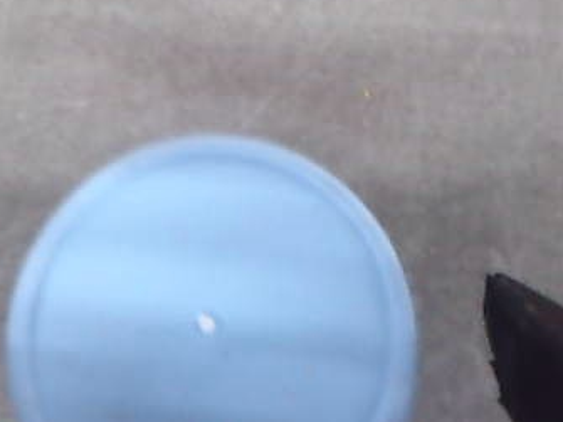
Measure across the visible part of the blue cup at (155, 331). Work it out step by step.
Real size ≈ 5.6 cm
Edge pixels: (5, 331), (414, 331)
Apparent size = 414 − 5 = 409 px
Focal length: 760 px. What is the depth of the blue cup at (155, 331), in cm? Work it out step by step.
Distance = focal length × real size / apparent size = 760 × 5.6 / 409 = 10.4 cm
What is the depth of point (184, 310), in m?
0.104
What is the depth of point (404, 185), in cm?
22.3
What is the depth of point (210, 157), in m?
0.115
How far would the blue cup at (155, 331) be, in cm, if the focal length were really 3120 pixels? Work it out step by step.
Distance = focal length × real size / apparent size = 3120 × 5.6 / 409 = 42.7 cm
